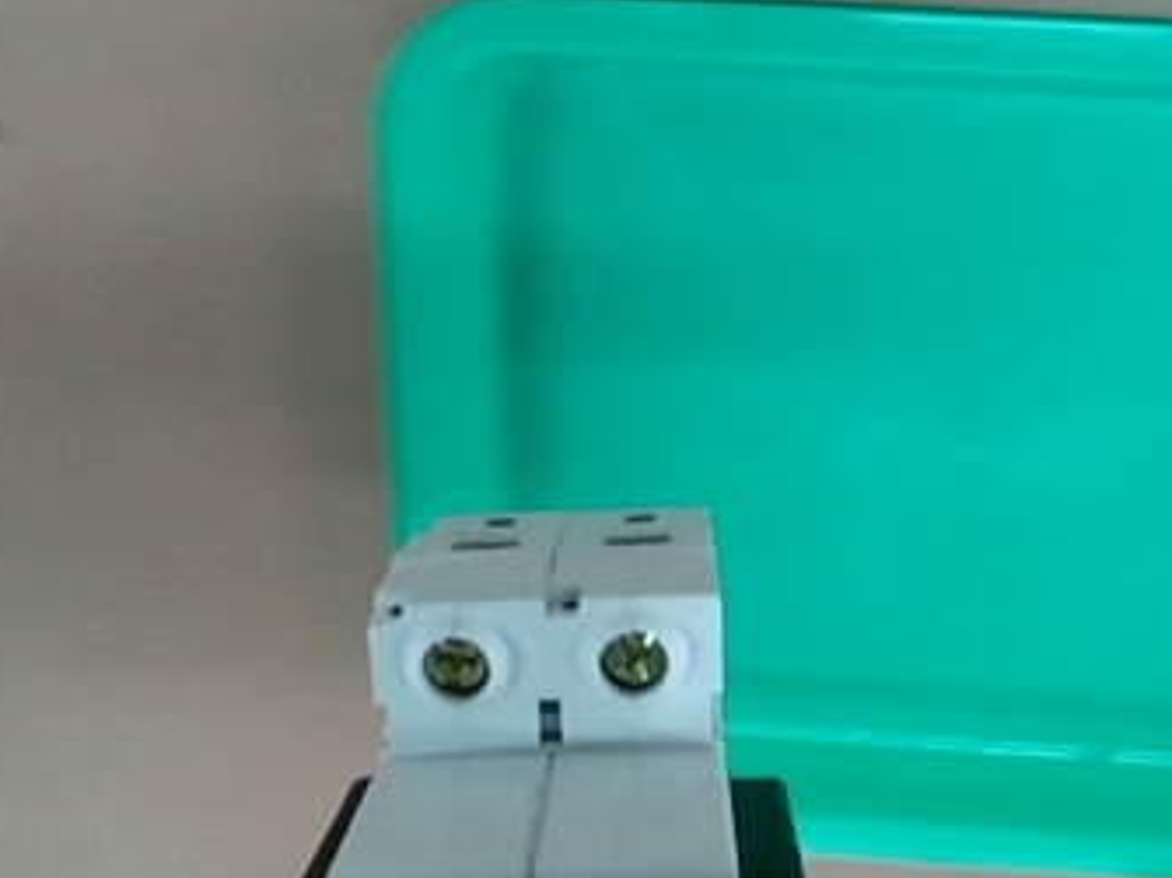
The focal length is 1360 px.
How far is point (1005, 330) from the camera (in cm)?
37.7
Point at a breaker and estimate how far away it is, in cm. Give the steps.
Location: (533, 876)
Edge pixels: (341, 848), (732, 848)
Size in pixels = 732 - 341 = 391 px
Physical size ~ 3.6 cm
Depth = focal length * physical size / size in pixels = 1360 * 3.6 / 391 = 12.5 cm
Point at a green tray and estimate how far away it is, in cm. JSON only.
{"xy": [1149, 400], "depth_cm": 38.2}
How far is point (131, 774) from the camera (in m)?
0.473
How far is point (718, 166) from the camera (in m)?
0.365
